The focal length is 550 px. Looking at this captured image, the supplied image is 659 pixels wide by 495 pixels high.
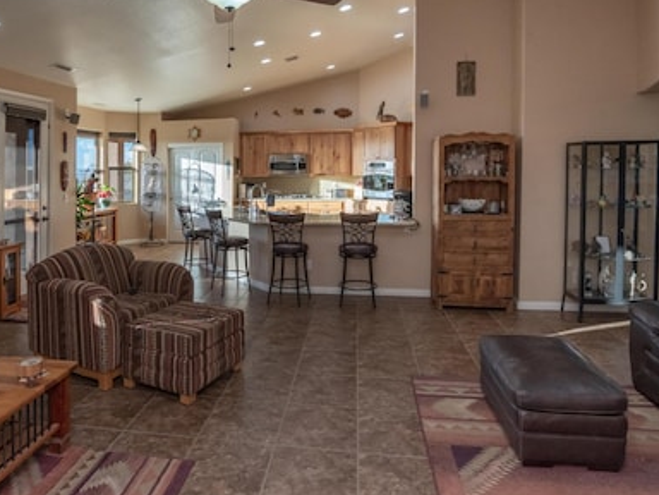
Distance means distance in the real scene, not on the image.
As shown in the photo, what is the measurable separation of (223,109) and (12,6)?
22.9 ft

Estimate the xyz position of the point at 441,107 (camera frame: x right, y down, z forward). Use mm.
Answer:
(1219, -1551, 6099)

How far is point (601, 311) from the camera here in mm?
5904

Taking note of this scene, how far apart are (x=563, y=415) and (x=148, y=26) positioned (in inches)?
187

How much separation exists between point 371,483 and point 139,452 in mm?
1171

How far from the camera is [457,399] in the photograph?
3599 mm

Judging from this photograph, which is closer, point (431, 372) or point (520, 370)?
point (520, 370)

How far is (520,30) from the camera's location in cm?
573

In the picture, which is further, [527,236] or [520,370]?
[527,236]

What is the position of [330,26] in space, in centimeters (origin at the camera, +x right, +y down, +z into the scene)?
(0, -277, 676)

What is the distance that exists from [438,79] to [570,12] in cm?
140

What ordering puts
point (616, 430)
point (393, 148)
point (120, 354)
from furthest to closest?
point (393, 148) > point (120, 354) > point (616, 430)

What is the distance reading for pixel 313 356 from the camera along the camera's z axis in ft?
14.2

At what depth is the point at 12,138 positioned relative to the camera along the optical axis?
18.5ft

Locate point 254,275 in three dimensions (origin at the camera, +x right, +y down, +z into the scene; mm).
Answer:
(-935, 341, 6686)

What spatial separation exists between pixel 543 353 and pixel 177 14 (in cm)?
421

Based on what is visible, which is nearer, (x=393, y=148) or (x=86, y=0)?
(x=86, y=0)

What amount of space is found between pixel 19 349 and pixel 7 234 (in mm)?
2006

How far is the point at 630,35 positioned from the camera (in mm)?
5646

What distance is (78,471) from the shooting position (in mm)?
2564

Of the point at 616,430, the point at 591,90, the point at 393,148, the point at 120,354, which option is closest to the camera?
the point at 616,430

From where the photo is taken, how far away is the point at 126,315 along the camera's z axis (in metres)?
3.59

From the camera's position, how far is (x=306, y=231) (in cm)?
637
